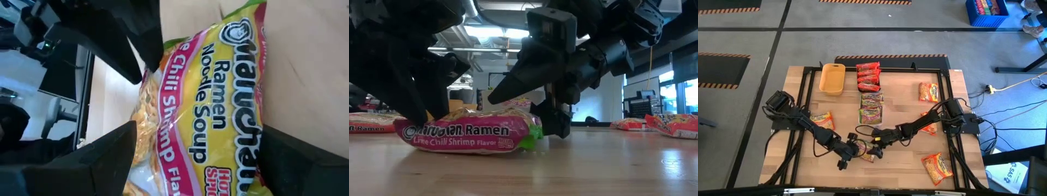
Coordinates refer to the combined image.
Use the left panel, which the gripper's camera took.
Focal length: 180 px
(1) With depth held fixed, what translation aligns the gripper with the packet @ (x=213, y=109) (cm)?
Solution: 0.8 right, 2.1 up
